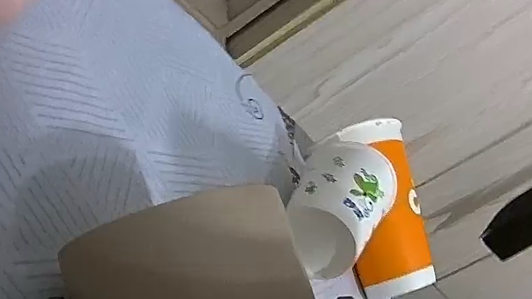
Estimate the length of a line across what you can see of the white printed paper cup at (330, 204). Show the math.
Physical span ~ 5.5 cm
Endpoints: (299, 184), (372, 232)
Apparent span = sqrt((372 - 299)**2 + (232 - 184)**2) = 87 px
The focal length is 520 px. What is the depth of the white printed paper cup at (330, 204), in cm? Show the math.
Depth = focal length * physical span / apparent span = 520 * 5.5 / 87 = 32.9 cm
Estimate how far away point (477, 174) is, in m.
0.811
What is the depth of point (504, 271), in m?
1.091
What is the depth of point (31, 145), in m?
0.199
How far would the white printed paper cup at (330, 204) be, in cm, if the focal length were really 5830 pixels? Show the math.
Depth = focal length * physical span / apparent span = 5830 * 5.5 / 87 = 368.6 cm
